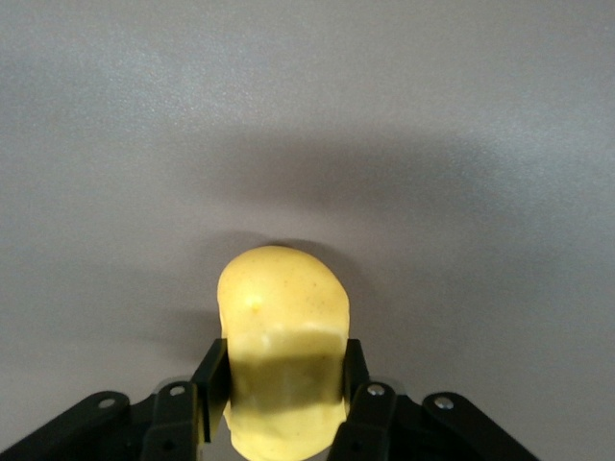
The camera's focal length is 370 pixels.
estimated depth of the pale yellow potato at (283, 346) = 0.13m
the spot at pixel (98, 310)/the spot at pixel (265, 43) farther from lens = the spot at pixel (98, 310)
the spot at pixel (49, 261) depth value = 0.16m
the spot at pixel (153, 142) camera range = 0.15m
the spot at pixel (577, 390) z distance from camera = 0.18m
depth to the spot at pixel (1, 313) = 0.17m
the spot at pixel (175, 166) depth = 0.15m
